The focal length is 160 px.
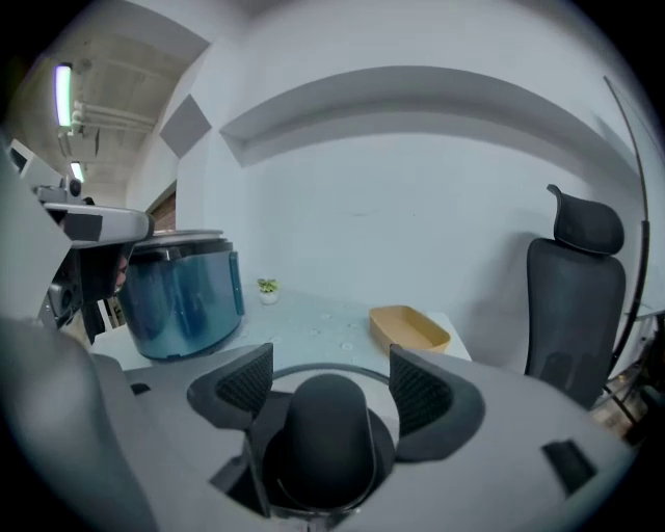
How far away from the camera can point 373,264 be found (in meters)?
0.527

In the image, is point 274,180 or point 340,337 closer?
point 340,337

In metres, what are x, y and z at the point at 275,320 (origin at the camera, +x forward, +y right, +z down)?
(0.375, -0.142, 0.129)

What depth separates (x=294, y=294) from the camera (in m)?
0.573

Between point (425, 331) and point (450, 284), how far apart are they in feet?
0.858

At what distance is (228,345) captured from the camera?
0.260 m

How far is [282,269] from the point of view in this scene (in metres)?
0.665

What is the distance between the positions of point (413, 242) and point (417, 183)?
193 millimetres

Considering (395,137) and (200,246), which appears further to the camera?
(395,137)

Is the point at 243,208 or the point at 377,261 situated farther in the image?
the point at 243,208

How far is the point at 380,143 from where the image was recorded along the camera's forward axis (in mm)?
434

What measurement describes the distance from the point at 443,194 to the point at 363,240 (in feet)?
0.996

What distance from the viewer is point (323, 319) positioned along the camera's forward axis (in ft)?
1.290

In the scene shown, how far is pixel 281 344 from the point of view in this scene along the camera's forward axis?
0.933 ft

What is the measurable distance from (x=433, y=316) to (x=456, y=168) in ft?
1.549

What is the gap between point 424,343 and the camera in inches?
10.81

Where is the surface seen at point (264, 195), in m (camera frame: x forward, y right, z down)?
(0.626, -0.299, -0.329)
